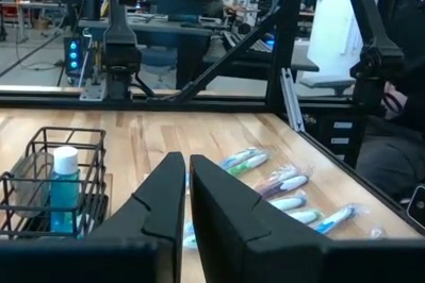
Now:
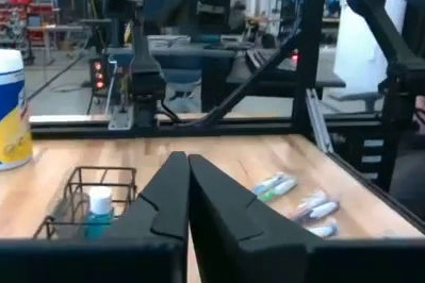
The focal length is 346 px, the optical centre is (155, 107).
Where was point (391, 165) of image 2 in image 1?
[357, 147]
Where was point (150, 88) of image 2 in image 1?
[125, 60]
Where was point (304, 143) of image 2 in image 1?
[276, 121]
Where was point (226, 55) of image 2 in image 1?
[203, 34]
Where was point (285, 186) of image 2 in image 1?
[257, 160]
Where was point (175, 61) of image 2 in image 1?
[151, 37]
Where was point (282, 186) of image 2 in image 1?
[254, 160]
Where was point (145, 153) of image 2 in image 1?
[117, 125]
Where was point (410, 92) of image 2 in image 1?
[380, 77]
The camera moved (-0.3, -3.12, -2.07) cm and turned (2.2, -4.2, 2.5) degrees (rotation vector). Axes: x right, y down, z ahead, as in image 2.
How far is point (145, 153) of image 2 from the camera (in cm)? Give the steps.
In image 1: (117, 125)
Lens distortion: small
Corrected for the turn = (117, 125) rotated by (-2.2, 4.2, -2.5) degrees = (144, 139)
Disparity in y = 139 - 153 = -14 px
Pixels from centre = 139 - 107 = 32 px
Depth = (focal length * move down - pixels from centre * move ahead) / disparity = (346 * (-3.12) - 32 * (-2.07)) / (-14) = (-1079.52 - (-66.24)) / (-14) = -1013.28 / (-14) = 72.4 cm
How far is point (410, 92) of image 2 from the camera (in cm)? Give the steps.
In image 1: (380, 77)
Lens distortion: small
Corrected for the turn = (380, 77) rotated by (-2.2, 4.2, -2.5) degrees = (416, 78)
Disparity in y = 78 - 92 = -14 px
Pixels from centre = 78 - 107 = -29 px
Depth = (focal length * move down - pixels from centre * move ahead) / disparity = (346 * (-3.12) - (-29) * (-2.07)) / (-14) = (-1079.52 - 60.03) / (-14) = -1139.55 / (-14) = 81.4 cm
